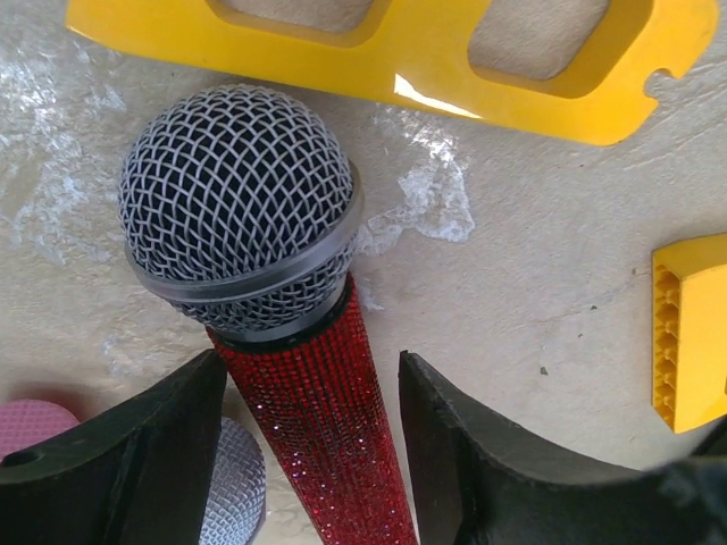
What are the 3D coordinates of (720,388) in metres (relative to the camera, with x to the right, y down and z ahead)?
(0.142, 0.046, 0.199)

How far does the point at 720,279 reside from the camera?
160 mm

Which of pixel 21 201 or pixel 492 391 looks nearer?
pixel 21 201

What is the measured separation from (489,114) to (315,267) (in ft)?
0.180

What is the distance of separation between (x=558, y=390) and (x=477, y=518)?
0.505ft

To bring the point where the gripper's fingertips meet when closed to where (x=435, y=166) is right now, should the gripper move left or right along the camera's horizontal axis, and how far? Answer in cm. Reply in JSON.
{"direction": "right", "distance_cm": 3.5}

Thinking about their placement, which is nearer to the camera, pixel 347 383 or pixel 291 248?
pixel 291 248

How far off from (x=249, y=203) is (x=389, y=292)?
3.13 inches

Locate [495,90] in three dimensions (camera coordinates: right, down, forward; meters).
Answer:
(0.029, -0.041, 0.110)

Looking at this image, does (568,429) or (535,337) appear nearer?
(535,337)

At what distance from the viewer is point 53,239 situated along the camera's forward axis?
0.128 metres

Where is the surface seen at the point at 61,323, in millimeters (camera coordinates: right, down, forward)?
(-93, 16, 145)

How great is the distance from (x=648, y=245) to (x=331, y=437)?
12.2 centimetres

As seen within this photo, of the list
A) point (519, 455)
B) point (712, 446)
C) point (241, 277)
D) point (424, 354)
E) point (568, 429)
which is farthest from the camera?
point (712, 446)

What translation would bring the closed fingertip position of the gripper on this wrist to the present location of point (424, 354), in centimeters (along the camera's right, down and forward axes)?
(3.8, 0.5, 3.3)

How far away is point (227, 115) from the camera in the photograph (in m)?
0.091

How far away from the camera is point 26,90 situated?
10.6 cm

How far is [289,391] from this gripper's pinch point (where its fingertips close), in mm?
27

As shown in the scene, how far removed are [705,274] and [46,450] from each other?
0.592 feet

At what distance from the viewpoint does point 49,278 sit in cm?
13.5

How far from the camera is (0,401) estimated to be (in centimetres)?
16.0

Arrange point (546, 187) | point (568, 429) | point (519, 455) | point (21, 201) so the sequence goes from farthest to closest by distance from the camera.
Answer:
point (568, 429) → point (546, 187) → point (21, 201) → point (519, 455)

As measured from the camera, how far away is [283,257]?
0.093 m

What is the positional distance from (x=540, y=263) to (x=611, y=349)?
2.43 inches

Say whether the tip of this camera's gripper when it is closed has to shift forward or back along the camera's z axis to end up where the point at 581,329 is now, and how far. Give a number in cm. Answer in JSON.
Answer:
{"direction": "forward", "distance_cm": 4.0}

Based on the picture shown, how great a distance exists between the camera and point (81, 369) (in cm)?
15.7

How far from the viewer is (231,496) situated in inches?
5.76
